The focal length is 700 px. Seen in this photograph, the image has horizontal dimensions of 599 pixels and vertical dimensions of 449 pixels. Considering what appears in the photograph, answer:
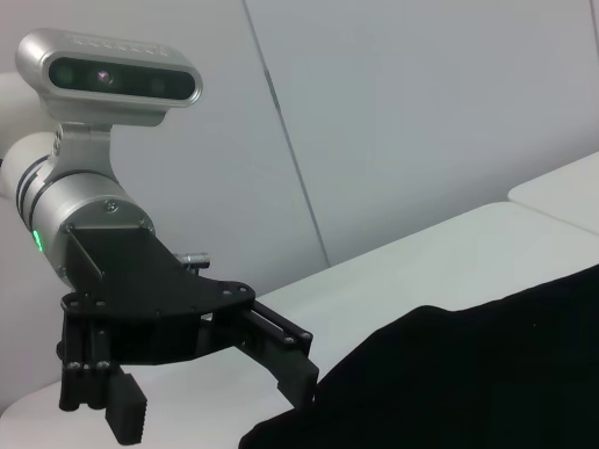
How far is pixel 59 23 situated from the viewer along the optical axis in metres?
0.705

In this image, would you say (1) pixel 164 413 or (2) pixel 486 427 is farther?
(1) pixel 164 413

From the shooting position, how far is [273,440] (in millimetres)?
515

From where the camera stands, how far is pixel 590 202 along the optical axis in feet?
2.399

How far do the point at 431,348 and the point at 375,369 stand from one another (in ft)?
0.157

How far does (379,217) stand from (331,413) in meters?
0.372

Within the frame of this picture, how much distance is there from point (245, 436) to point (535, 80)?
55.2 centimetres

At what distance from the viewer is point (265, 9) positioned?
0.745 meters

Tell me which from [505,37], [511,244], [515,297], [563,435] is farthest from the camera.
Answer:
[505,37]

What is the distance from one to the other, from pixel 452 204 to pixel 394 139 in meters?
0.116

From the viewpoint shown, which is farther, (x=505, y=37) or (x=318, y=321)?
(x=505, y=37)

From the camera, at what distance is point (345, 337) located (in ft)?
2.088

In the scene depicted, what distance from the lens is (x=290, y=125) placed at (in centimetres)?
79.5

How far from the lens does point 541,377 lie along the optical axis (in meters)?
0.492

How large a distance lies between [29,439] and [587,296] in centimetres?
50.5

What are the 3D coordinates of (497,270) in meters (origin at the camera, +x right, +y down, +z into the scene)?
(0.185, 0.043, 0.661)

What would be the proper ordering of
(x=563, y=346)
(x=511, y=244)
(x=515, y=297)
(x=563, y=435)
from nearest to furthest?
(x=563, y=435), (x=563, y=346), (x=515, y=297), (x=511, y=244)

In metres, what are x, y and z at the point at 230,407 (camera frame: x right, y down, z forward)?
(-0.058, 0.154, 0.592)

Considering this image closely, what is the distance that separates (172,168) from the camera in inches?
30.84

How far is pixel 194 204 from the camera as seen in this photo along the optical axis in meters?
0.803

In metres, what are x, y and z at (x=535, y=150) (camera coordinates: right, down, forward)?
(0.290, -0.091, 0.867)

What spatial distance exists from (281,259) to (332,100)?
0.655ft

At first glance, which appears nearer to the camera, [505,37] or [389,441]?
[389,441]
